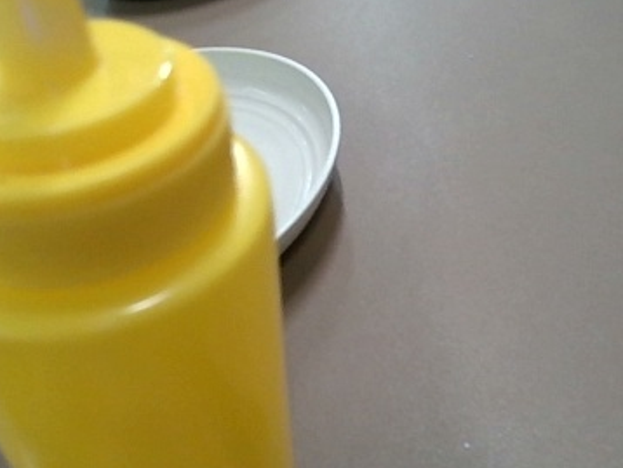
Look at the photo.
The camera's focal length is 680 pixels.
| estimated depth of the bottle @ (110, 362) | 7 centimetres. |
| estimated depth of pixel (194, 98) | 8 centimetres. |
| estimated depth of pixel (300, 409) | 22 centimetres. |
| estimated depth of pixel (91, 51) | 7 centimetres. |
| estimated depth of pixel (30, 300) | 7 centimetres. |
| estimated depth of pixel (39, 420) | 8 centimetres. |
